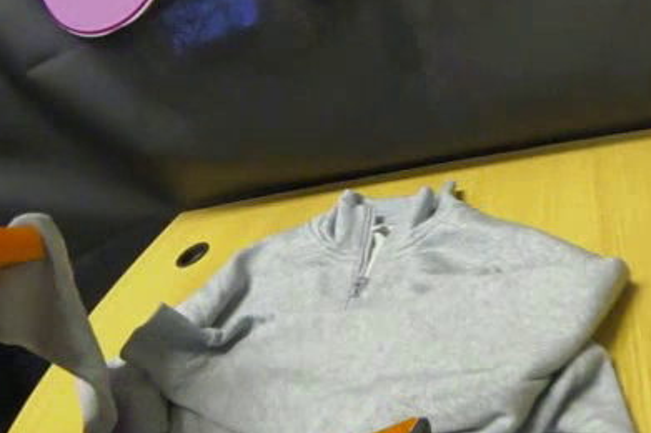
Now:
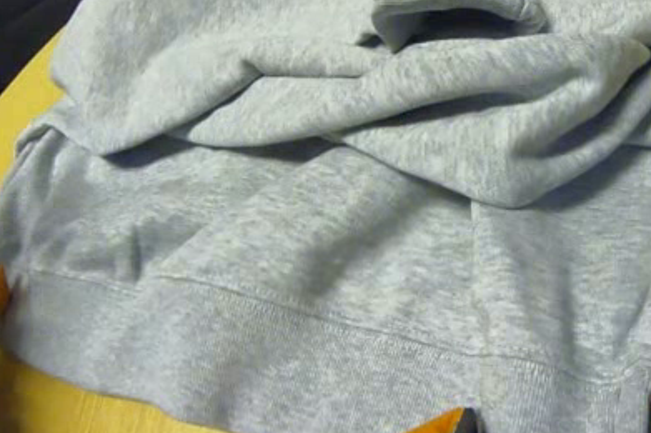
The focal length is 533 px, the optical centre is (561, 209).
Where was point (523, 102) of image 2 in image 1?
[472, 432]
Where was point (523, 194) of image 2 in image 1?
out of view
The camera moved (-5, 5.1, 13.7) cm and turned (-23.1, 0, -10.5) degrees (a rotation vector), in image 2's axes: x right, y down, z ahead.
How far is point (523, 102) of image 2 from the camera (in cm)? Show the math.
In image 1: (472, 432)
Lens distortion: too large to triangulate
Depth by eye ≈ 17.2 cm
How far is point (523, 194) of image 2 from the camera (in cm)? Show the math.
In image 1: out of view, so can't triangulate
Depth by eye ≈ 17.6 cm
